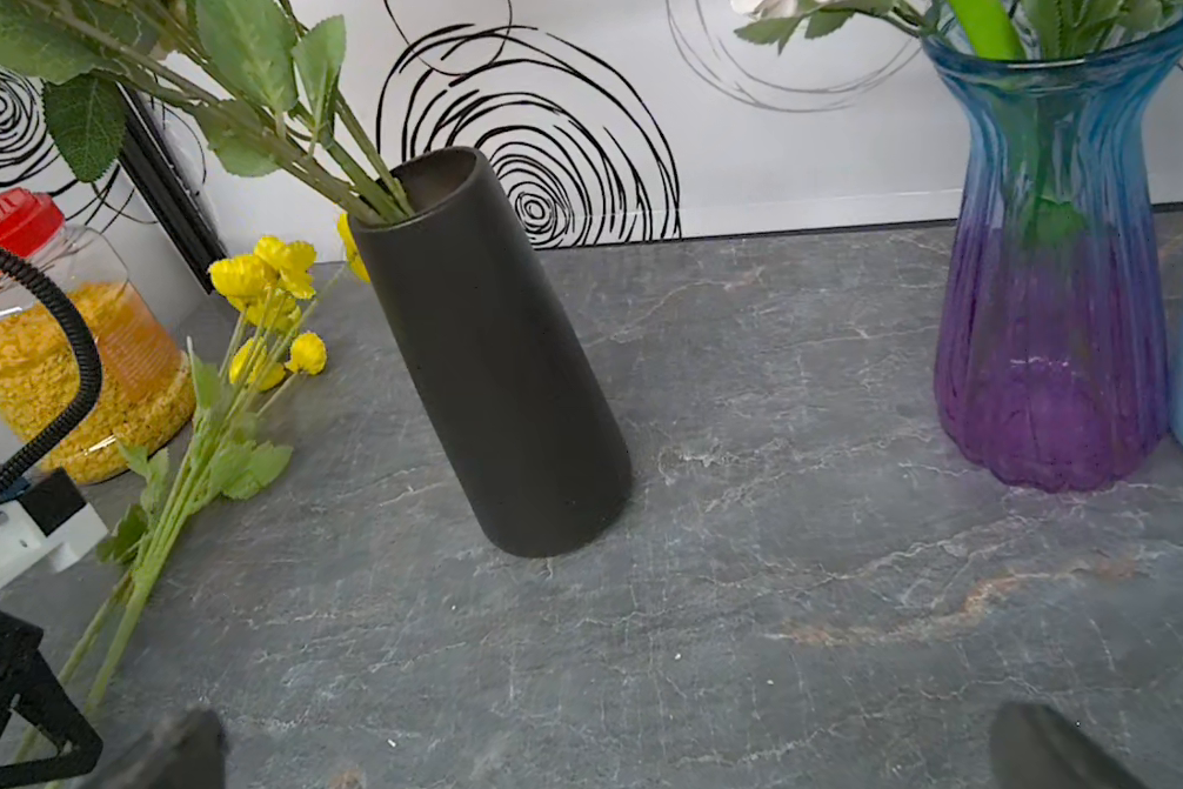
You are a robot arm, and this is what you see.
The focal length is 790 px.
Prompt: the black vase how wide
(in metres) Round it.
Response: 0.08

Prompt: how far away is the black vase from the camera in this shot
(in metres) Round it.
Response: 0.38

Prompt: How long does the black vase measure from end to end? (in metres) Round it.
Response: 0.22

